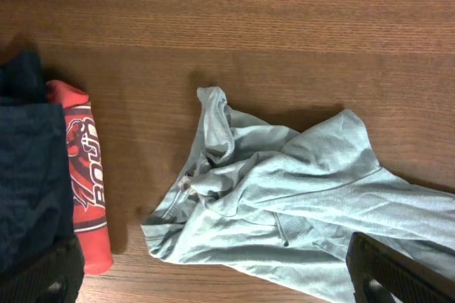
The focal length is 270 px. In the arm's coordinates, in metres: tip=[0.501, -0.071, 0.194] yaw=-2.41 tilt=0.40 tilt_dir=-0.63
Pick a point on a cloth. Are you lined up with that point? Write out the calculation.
Cloth: at (66, 95)
Where the gripper would land: (231, 178)
Gap right in the image ≈ -0.163 m
Gap up in the image ≈ 0.077 m
Image right, in the arm's axes = (cos(yaw), sin(yaw)) = (cos(-2.41), sin(-2.41)) = (-0.744, -0.668)
Image up, in the arm's axes = (-sin(yaw), cos(yaw)) = (0.668, -0.744)
Move = gap right × image right + gap up × image up = -0.163 × (-0.744, -0.668) + 0.077 × (0.668, -0.744) = (0.173, 0.052) m
Target = tip + move = (0.501, -0.071) + (0.173, 0.052) = (0.674, -0.019) m
Length of the move = √(0.173² + 0.052²) = 0.181 m
Lined up (within 0.02 m)? 0.181 ≥ 0.02, so no
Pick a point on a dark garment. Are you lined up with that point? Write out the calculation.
Dark garment: at (9, 192)
Where the gripper would land: (231, 178)
Gap right in the image ≈ -0.196 m
Gap up in the image ≈ -0.013 m
Image right, in the arm's axes = (cos(yaw), sin(yaw)) = (cos(-2.41), sin(-2.41)) = (-0.744, -0.668)
Image up, in the arm's axes = (-sin(yaw), cos(yaw)) = (0.668, -0.744)
Move = gap right × image right + gap up × image up = -0.196 × (-0.744, -0.668) + (-0.013) × (0.668, -0.744) = (0.137, 0.141) m
Target = tip + move = (0.501, -0.071) + (0.137, 0.141) = (0.638, 0.070) m
Length of the move = √(0.137² + 0.141²) = 0.197 m
Lined up (within 0.02 m)? 0.197 ≥ 0.02, so no
